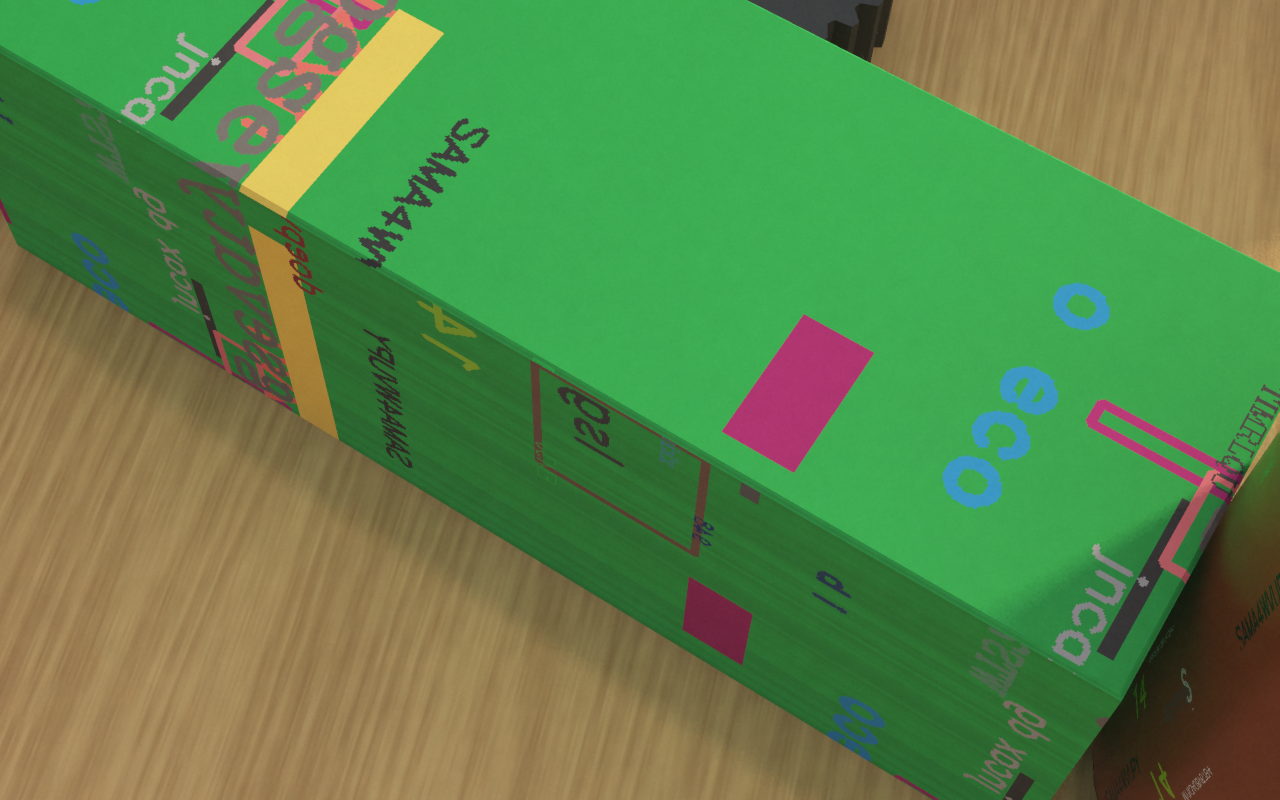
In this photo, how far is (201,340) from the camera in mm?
349

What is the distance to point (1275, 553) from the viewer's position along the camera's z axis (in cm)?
23.5

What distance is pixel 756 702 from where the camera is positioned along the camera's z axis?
1.078 feet

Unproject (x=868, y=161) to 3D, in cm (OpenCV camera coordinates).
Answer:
(3.4, -3.6, 29.2)

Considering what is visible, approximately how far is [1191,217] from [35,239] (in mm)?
217

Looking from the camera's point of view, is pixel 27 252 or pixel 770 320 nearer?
pixel 770 320

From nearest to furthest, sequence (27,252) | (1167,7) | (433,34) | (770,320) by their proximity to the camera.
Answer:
(770,320), (433,34), (27,252), (1167,7)

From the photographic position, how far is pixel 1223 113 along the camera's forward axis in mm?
389

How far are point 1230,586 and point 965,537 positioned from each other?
3.5cm

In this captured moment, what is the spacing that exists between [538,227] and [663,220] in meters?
0.02

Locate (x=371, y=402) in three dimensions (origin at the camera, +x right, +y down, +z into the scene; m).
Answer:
(-0.044, 0.000, 0.325)

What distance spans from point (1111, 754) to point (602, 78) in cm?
13.2

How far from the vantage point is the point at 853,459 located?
0.27 metres

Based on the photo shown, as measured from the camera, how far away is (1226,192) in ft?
1.25

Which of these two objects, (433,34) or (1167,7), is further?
(1167,7)

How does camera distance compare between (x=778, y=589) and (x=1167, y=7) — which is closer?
(x=778, y=589)

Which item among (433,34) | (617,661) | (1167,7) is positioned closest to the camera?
(433,34)

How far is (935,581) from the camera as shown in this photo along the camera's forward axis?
260mm

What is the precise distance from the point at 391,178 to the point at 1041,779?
13.0 cm

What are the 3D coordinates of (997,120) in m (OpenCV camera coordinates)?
(0.070, -0.055, 0.386)

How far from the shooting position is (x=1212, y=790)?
0.27 m

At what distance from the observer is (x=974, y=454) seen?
0.27 meters

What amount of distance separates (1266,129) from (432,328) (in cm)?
18.9
